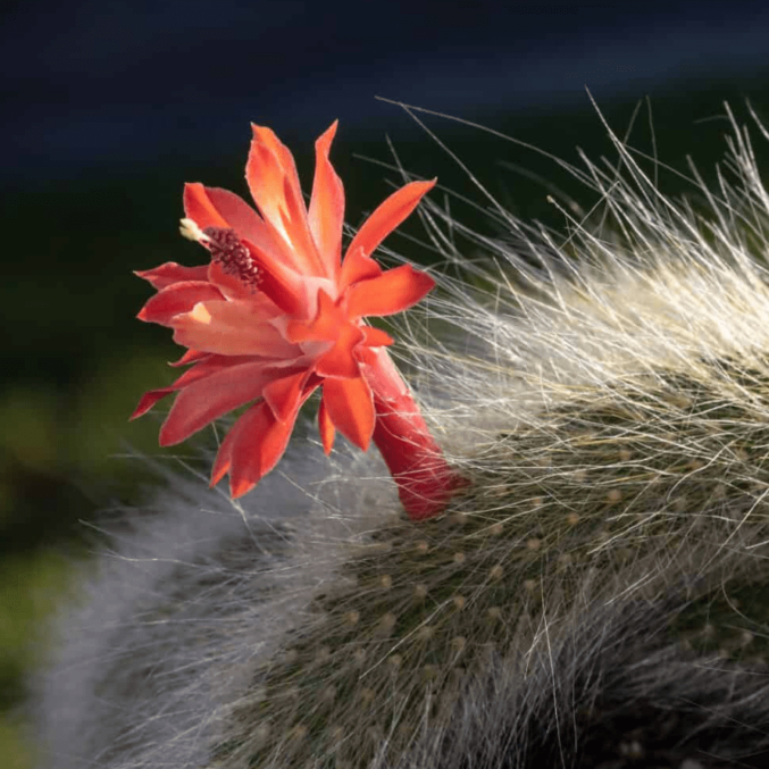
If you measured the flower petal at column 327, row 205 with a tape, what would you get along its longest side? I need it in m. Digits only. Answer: 0.019
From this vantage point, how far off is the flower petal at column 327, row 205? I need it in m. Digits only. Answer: 0.236
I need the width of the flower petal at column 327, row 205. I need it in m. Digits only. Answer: 0.005
